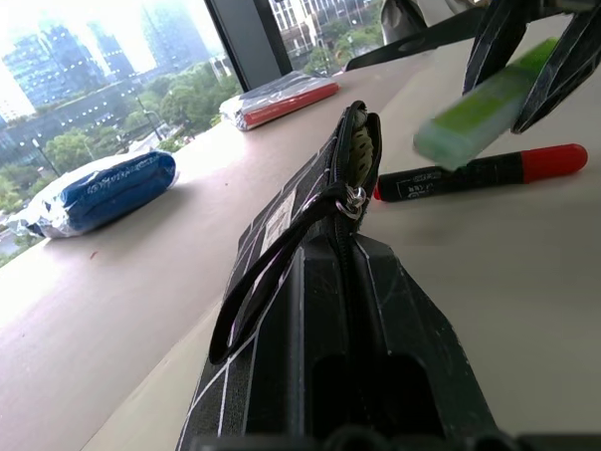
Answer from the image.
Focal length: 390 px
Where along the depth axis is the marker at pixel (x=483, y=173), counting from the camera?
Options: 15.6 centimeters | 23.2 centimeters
23.2 centimeters
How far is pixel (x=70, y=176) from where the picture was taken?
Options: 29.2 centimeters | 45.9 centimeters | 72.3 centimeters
45.9 centimeters
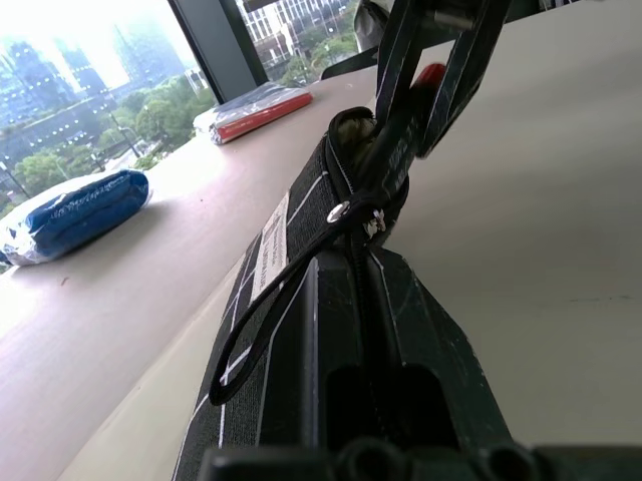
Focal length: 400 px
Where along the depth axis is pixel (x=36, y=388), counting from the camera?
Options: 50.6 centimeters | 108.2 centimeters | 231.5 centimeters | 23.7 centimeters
23.7 centimeters
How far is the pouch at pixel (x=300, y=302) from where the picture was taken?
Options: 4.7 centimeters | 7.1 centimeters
7.1 centimeters
